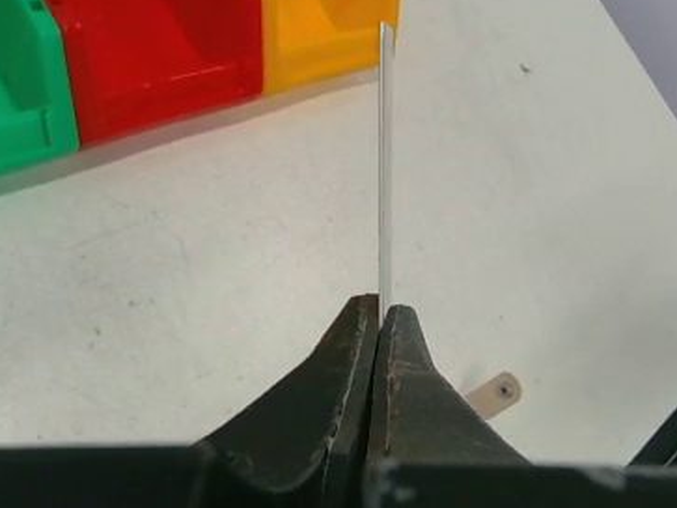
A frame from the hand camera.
Out of the spot at column 538, row 406 and the spot at column 482, row 114, which one is the farther away?
Answer:
spot at column 482, row 114
What's the camera's distance to the spot at column 526, row 94 in m?
Answer:
0.644
Tell me how far into the scene the spot at column 511, row 126 sits, measured from the camera. (in m)
Answer:
0.618
distance from camera to the spot at column 485, row 381 in m?
Answer:
0.508
0.2 metres: is the spot at column 276, row 365 farther than that from the camera? Reply YES or NO.
Answer:
YES.
distance from camera to the spot at column 385, row 189 in m?
Answer:
0.511
